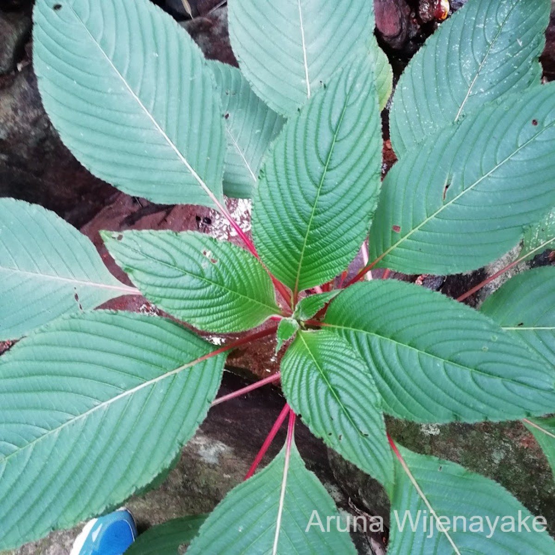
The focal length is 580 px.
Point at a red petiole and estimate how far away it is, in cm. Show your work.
Pixel: (268, 440)
Opposite edges: (246, 479), (288, 405)
Apparent span = √((288 - 246)² + (479 - 405)²) = 85 px
True span ≈ 5.2 cm
Depth = focal length × true span / apparent span = 580 × 5.2 / 85 = 35.5 cm
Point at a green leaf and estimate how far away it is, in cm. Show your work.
Pixel: (321, 182)
Opposite edges: (287, 285), (364, 58)
Apparent span = √((364 - 287)² + (285 - 58)²) = 240 px
True span ≈ 11.1 cm
Depth = focal length × true span / apparent span = 580 × 11.1 / 240 = 26.8 cm
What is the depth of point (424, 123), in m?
0.348
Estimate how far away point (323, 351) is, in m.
0.279
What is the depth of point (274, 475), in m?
0.319
